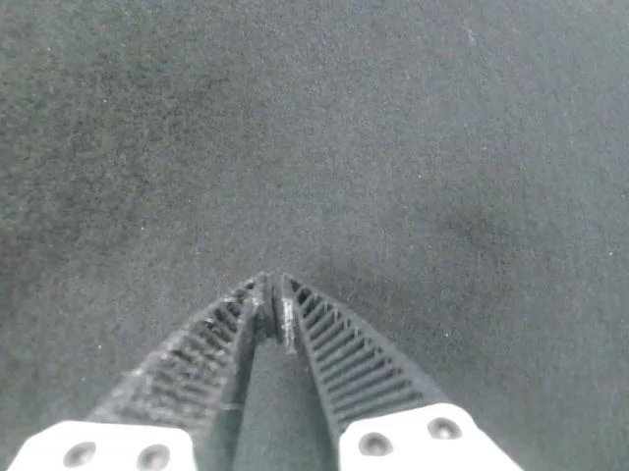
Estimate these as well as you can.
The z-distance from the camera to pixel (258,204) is 179 millimetres.
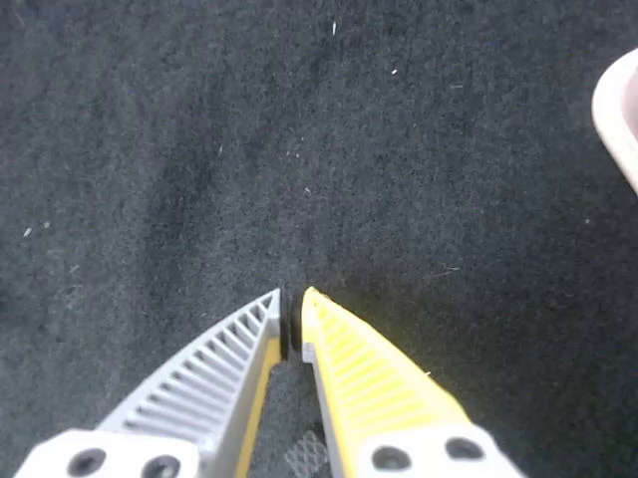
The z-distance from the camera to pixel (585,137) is 155 millimetres.
